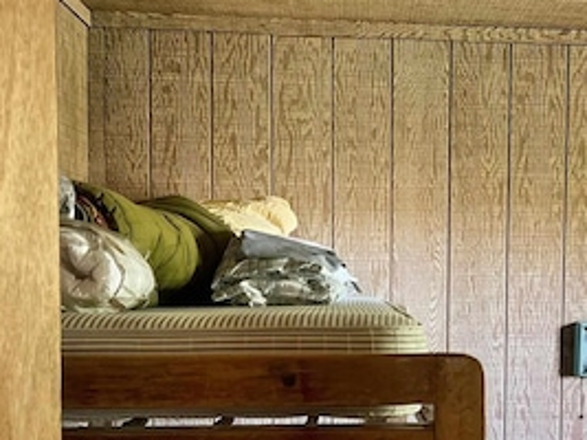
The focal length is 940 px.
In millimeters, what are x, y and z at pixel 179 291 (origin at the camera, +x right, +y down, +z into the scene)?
(-221, 145, 1921)

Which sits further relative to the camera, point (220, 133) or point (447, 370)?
point (220, 133)

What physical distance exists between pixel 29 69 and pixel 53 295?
0.15 meters

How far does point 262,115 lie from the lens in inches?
123

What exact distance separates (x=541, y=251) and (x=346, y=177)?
0.69m

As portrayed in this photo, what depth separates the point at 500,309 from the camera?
304cm

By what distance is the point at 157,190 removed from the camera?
3.13 meters

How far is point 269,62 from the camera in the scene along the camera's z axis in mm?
3126

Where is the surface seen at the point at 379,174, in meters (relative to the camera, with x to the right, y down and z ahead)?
(0.28, -0.14, 3.09)

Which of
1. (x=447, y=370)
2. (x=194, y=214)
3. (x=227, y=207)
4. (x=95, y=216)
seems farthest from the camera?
(x=227, y=207)

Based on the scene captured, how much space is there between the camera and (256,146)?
3114mm

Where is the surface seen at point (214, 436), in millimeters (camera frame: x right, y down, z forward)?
(-90, 249, 1088)

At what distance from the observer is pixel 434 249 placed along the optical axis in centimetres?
306

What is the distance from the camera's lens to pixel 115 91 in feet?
10.3

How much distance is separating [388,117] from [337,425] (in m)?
2.10

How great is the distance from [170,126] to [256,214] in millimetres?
478

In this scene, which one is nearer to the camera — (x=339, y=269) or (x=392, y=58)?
(x=339, y=269)

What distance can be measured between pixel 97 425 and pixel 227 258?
677mm

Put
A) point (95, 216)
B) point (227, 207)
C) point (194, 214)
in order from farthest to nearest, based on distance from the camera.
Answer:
point (227, 207) > point (194, 214) > point (95, 216)

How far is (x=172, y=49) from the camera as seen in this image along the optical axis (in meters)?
3.14

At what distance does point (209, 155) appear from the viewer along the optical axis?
312 cm

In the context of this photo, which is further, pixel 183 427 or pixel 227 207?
pixel 227 207

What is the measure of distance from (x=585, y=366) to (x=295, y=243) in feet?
4.96
